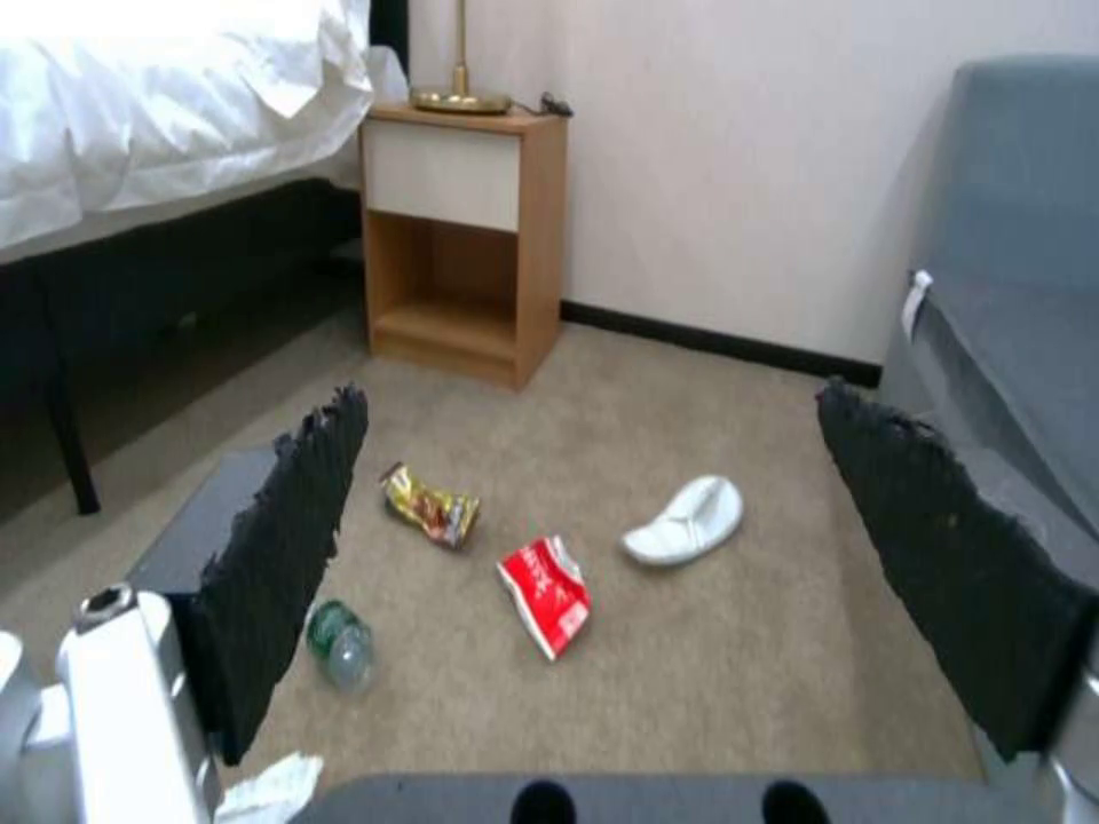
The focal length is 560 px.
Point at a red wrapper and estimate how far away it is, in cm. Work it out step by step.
Position in the image: (547, 592)
Edges: (526, 545), (573, 638)
Span in pixels = sqrt((573 - 526)^2 + (638 - 545)^2) = 104 px
True span ≈ 14.7 cm
Depth = focal length * true span / span in pixels = 560 * 14.7 / 104 = 79.2 cm
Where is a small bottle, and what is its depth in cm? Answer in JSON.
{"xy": [341, 643], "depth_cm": 66.0}
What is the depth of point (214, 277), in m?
1.012
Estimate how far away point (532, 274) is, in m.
1.264
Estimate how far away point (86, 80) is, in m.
0.731
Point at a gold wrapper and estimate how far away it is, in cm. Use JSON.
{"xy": [432, 502], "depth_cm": 92.2}
